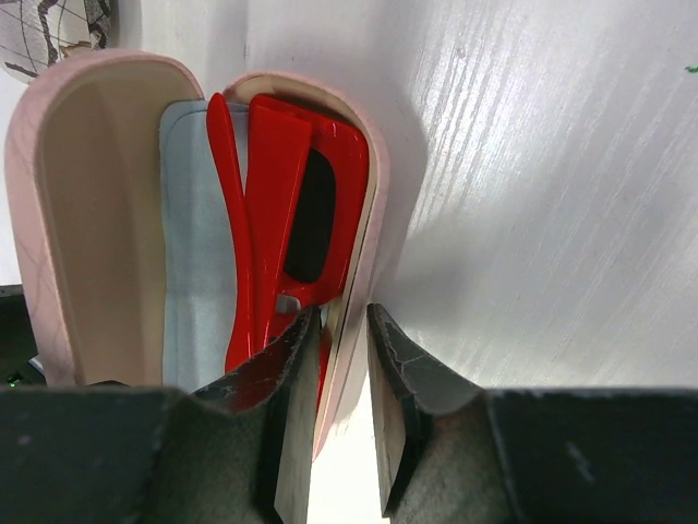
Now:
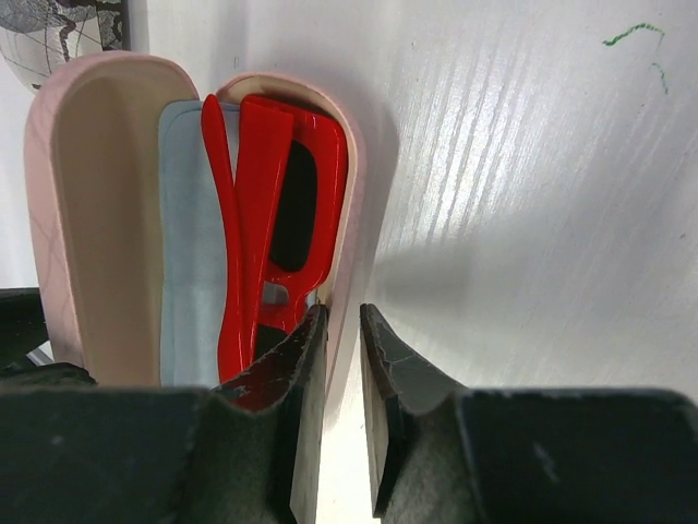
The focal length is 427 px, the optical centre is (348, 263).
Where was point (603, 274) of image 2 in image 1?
[646, 313]
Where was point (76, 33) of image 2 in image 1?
[58, 8]
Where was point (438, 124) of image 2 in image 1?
[476, 141]
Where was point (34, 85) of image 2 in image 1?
[7, 64]
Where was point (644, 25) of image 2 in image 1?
out of view
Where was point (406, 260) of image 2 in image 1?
[428, 280]
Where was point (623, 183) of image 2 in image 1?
[681, 223]
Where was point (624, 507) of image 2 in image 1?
on the gripper
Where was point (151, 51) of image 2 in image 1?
[143, 31]
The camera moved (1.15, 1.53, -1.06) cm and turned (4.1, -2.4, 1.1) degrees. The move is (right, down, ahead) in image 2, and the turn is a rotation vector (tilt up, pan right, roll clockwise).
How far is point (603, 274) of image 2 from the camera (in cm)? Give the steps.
Match in image 1: (646, 313)
Lens distortion: small
Corrected for the turn = (646, 313) rotated by (-4.1, 2.4, -1.1) degrees = (678, 340)
Parallax in x = 678 − 603 = 75 px
Pixels from centre = 678 − 348 = 330 px
Depth = (focal length × move right − pixels from centre × move ahead) / parallax = (427 × 1.15 − 330 × (-1.06)) / 75 = (491.05 − (-349.8)) / 75 = 840.85 / 75 = 11.2 cm
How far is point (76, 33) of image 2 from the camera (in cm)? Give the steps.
Match in image 1: (58, 8)
Lens distortion: small
Corrected for the turn = (58, 8) rotated by (-4.1, 2.4, -1.1) degrees = (89, 59)
Parallax in y = 59 − 33 = 26 px
Pixels from centre = 59 − 263 = -204 px
Depth = (focal length × move down − pixels from centre × move ahead) / parallax = (427 × 1.53 − (-204) × (-1.06)) / 26 = (653.31 − 216.24) / 26 = 437.07 / 26 = 16.8 cm
